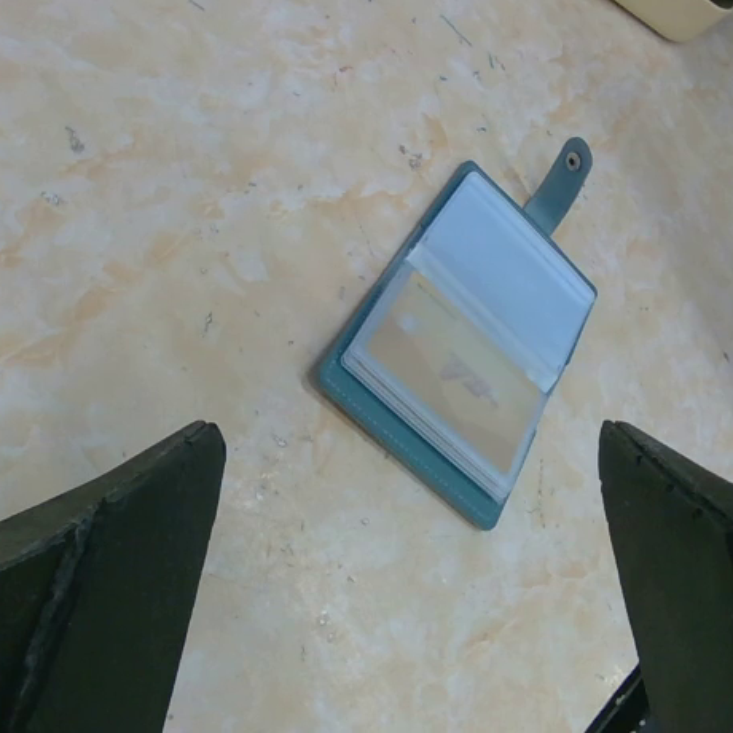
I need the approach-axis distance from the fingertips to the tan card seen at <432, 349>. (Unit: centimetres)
It's 11.2 cm.
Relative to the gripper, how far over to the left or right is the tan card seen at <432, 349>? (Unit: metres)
From here, 0.010 m right.
